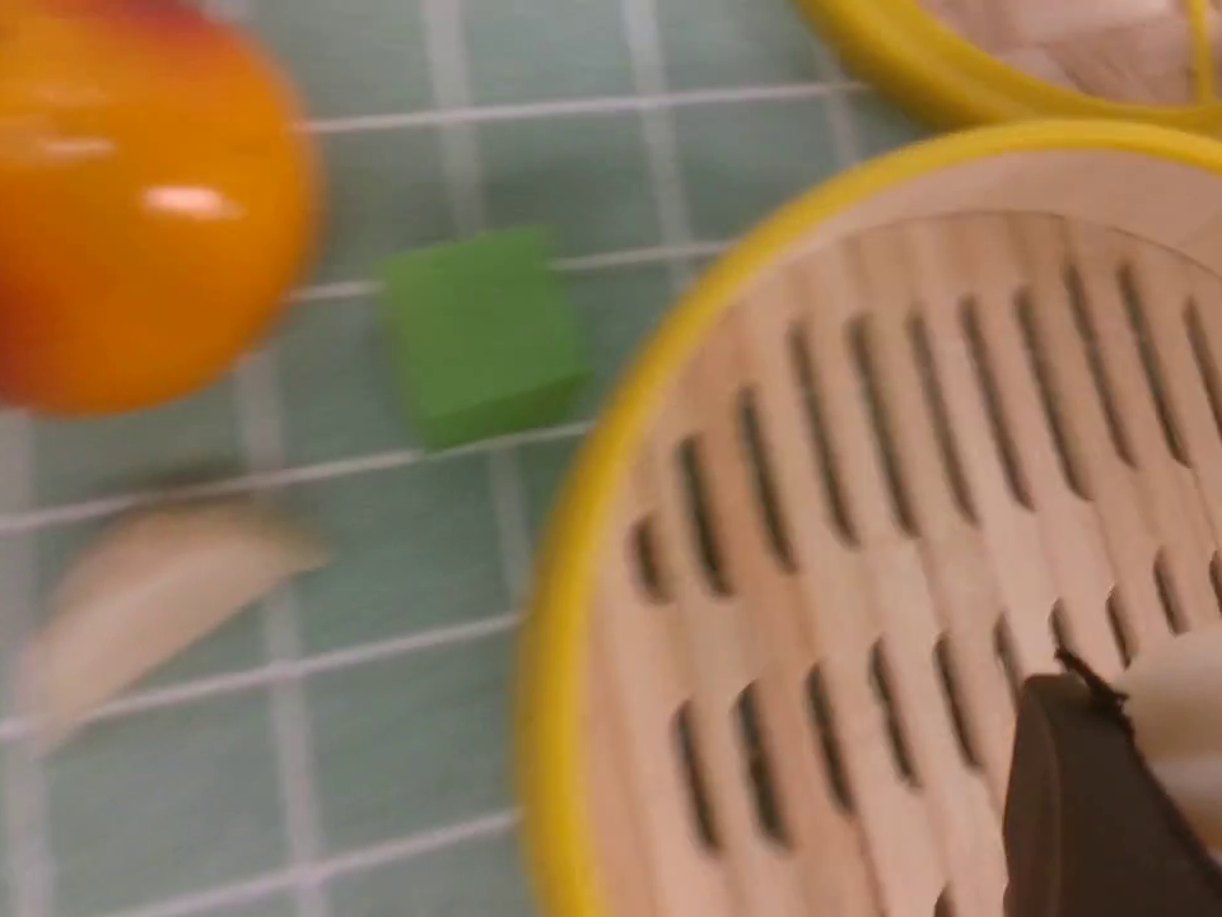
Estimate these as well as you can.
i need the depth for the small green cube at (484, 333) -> 23.4cm.
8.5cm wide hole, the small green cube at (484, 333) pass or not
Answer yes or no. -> Yes.
